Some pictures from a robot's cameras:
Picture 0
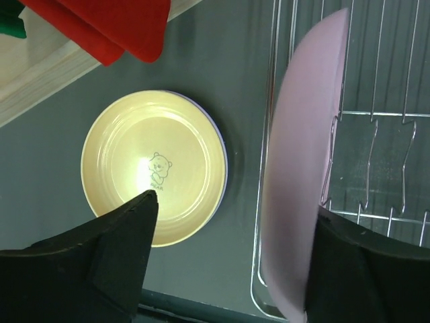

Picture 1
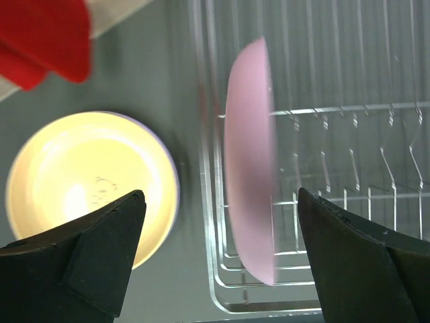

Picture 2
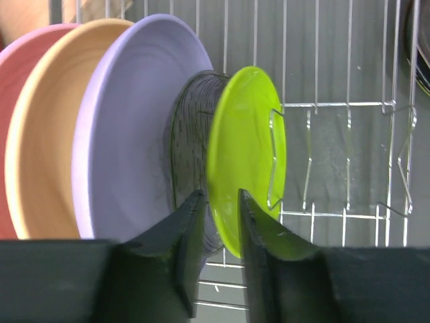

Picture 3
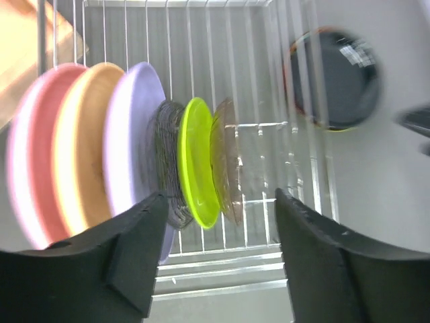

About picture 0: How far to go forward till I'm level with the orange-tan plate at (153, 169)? 0.142 meters in the pointing direction.
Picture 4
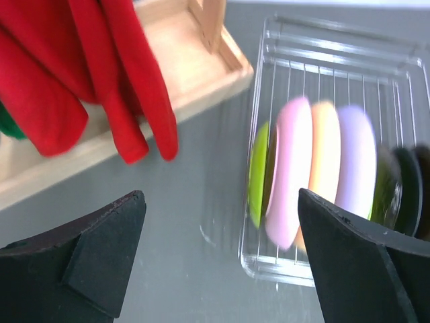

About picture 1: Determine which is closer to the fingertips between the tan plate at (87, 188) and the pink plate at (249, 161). Looks like the pink plate.
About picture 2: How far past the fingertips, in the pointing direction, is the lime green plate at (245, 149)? 0.042 meters from the fingertips.
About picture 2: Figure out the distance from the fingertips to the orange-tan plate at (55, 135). The gap is 0.092 meters.
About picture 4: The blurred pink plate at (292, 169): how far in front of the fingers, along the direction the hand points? 0.085 meters from the fingertips.
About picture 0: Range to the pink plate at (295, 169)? The depth is 0.098 meters.
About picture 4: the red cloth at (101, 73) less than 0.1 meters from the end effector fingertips no
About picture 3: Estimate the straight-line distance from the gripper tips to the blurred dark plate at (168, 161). approx 0.103 meters
